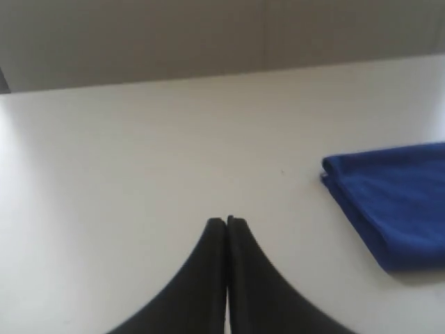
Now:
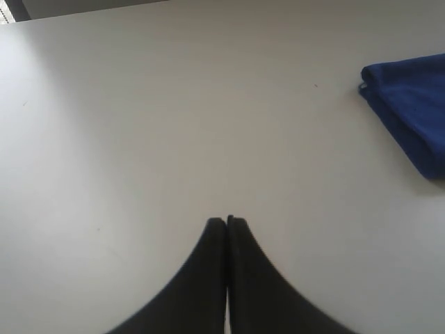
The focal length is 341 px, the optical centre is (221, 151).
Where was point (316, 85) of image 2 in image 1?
[281, 172]
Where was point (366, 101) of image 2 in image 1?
[327, 189]
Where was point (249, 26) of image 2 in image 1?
[221, 111]
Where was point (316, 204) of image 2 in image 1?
hidden
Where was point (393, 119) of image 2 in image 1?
[352, 209]
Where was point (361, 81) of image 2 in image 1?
[323, 170]
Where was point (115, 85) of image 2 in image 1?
[87, 164]
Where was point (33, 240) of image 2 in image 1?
out of view
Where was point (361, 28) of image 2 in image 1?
[321, 119]
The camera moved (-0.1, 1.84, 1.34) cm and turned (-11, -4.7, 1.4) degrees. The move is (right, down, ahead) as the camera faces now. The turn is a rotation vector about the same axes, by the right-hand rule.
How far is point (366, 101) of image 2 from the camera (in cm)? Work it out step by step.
Same point in image 1: (327, 189)
Lens distortion: small
Without the rotation = (327, 189) rotated by (11, 4.7, -1.4) degrees = (358, 120)
Parallax in y = 120 − 101 = 19 px
Pixels from centre = 120 − 151 = -31 px
Depth = (focal length × move down − pixels from centre × move ahead) / parallax = (341 × 1.84 − (-31) × 1.34) / 19 = (627.44 − (-41.54)) / 19 = 668.98 / 19 = 35.2 cm
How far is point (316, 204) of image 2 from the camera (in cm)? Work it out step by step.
Same point in image 1: hidden, so can't triangulate
Depth ≈ 26.1 cm
